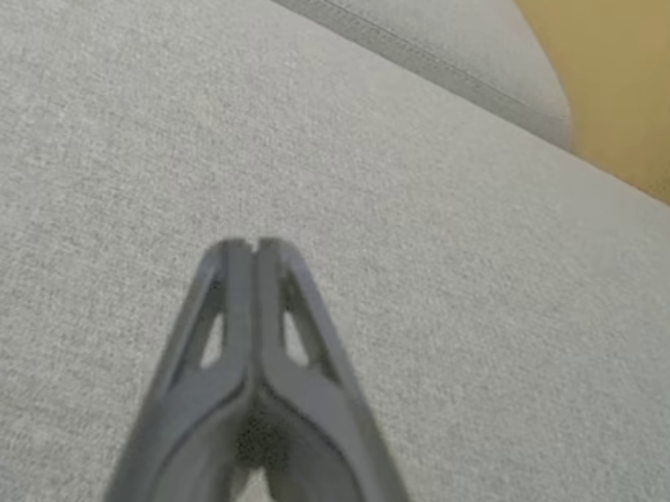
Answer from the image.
The point at (524, 72) appears at a camera distance of 745 millimeters.
In this image, the depth of the point at (295, 400) is roughly 77 millimeters.
Between the point at (220, 400) and the point at (39, 468), the one that lies farther from the camera is the point at (39, 468).
In camera coordinates, the point at (18, 77) has a depth of 256 millimeters.
